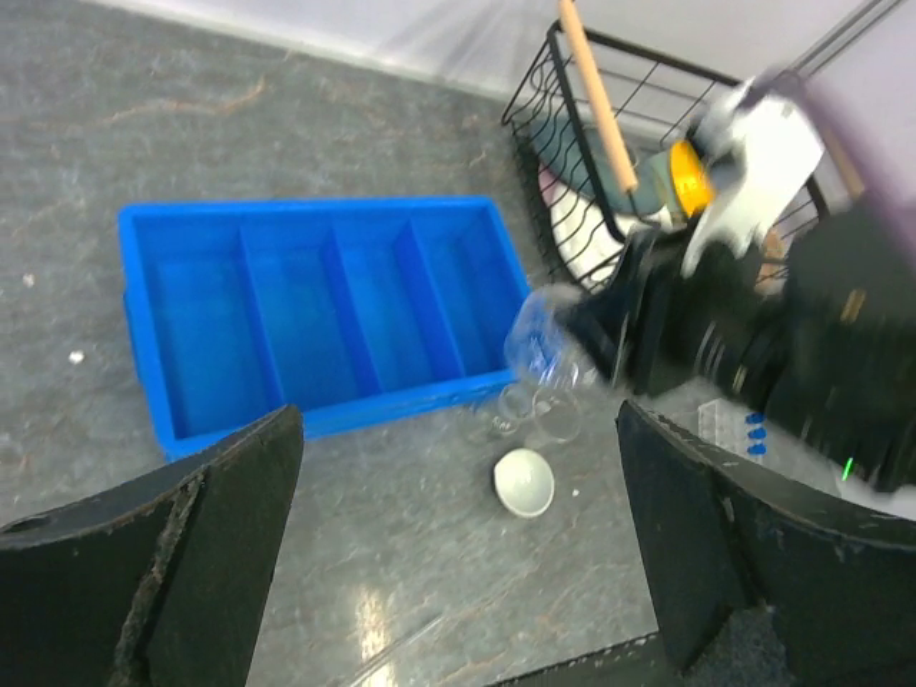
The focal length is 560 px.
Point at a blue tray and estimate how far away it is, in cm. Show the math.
Position in the image: (249, 294)
Opposite edges: (132, 336), (522, 273)
Span in pixels = sqrt((522 - 132)^2 + (336 - 273)^2) = 395 px
Real span: about 34.8 cm
Distance = focal length * real span / span in pixels = 560 * 34.8 / 395 = 49.3 cm
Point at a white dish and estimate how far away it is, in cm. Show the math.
Position in the image: (523, 475)
Opposite edges: (500, 459), (547, 505)
Span in pixels = sqrt((547 - 500)^2 + (505 - 459)^2) = 66 px
Real span: about 6.5 cm
Distance = focal length * real span / span in pixels = 560 * 6.5 / 66 = 55.2 cm
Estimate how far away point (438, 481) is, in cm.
53.5
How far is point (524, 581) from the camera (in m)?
0.534
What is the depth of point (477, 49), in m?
0.751
